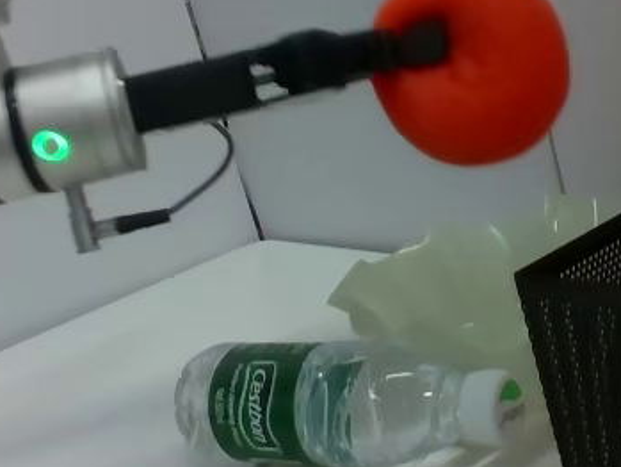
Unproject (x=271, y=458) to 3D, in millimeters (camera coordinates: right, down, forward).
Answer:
(-19, 108, 517)

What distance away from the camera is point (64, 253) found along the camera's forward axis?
93.9cm

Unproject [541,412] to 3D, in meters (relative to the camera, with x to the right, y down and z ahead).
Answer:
(0.111, 0.086, 0.516)

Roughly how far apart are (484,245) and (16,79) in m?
0.31

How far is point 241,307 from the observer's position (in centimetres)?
83.5

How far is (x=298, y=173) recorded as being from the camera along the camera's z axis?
937mm

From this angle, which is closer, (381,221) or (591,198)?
(591,198)

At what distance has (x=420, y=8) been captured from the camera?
462mm

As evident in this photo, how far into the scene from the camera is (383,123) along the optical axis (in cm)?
80.9

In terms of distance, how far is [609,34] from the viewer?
0.60 meters

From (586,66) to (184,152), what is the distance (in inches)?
17.77

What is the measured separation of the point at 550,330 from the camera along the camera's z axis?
37.2cm

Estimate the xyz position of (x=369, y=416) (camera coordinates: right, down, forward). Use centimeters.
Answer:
(2.6, 8.1, 47.7)

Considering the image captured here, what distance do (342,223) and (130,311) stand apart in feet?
0.64

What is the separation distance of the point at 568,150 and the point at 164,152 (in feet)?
1.39

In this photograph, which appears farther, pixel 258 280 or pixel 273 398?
pixel 258 280

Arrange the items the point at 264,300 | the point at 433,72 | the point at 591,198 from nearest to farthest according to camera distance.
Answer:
1. the point at 433,72
2. the point at 591,198
3. the point at 264,300

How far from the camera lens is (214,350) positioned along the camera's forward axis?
550 mm

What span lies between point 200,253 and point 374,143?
0.25 meters

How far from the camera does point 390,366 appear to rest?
48.6 centimetres

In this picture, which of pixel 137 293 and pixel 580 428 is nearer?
pixel 580 428

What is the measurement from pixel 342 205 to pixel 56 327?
0.27 m

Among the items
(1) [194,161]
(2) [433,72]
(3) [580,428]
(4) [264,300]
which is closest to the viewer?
(3) [580,428]
